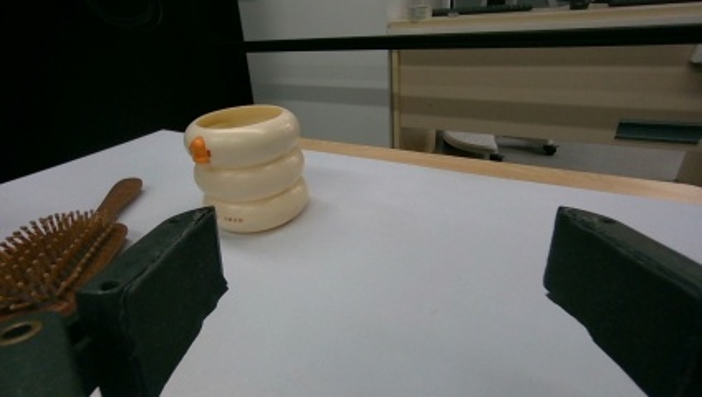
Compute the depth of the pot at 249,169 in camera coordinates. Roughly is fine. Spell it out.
thirty centimetres
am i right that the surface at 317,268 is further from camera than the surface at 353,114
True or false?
false
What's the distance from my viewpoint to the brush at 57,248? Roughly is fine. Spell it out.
twenty-seven centimetres
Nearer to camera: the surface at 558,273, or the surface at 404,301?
the surface at 558,273
